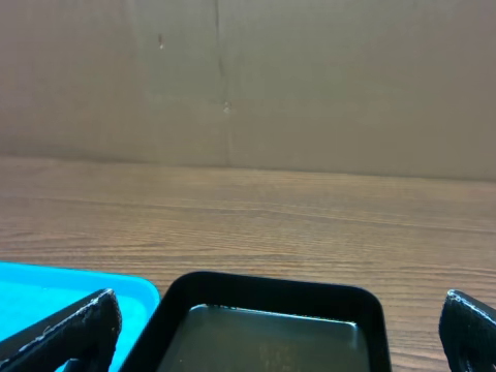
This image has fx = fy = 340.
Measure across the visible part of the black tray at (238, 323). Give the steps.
True size: about 19.1 cm
Edge pixels: (150, 321), (383, 321)
Size in pixels = 383 - 150 = 233 px
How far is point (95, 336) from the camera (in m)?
0.083
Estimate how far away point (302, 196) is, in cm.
54.1
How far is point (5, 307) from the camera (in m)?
0.328
